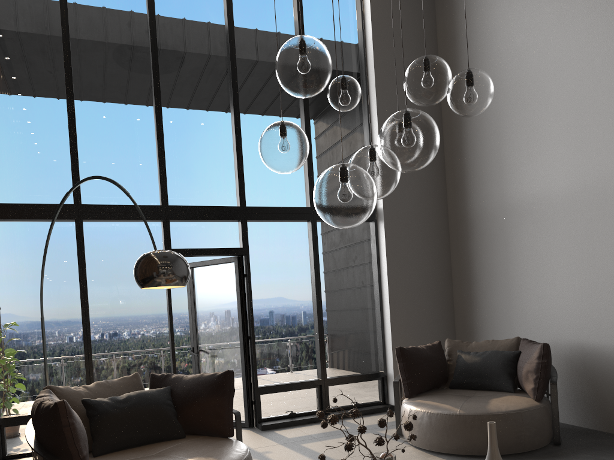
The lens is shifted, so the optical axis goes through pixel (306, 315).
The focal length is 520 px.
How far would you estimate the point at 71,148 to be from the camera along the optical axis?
207 inches

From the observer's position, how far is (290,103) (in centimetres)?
625

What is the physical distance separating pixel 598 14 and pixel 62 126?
16.9ft

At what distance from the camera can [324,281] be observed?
6.39 meters

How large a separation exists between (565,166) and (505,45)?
5.35 ft

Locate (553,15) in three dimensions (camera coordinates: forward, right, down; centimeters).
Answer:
(507, 239, -290)

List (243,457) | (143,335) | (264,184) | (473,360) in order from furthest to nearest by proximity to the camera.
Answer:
(264,184)
(143,335)
(473,360)
(243,457)

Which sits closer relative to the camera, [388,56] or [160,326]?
[160,326]

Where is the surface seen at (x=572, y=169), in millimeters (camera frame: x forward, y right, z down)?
(4995, 2525, -1387)

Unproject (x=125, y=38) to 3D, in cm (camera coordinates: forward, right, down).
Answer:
(556, -192, -294)

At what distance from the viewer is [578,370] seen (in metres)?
5.07

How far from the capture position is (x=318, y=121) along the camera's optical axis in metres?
6.38

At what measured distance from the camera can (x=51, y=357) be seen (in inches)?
207

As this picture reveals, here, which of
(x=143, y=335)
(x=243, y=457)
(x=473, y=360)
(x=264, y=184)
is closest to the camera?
(x=243, y=457)

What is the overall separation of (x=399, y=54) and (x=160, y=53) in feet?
9.45

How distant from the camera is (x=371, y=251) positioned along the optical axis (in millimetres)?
6635

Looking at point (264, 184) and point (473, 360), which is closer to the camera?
point (473, 360)

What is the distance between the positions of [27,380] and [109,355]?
78 cm

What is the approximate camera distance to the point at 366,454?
4632 mm

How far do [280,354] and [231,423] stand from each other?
2265 millimetres

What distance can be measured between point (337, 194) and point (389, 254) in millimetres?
4679

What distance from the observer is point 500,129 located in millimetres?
5819

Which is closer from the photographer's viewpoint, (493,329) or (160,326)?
(160,326)
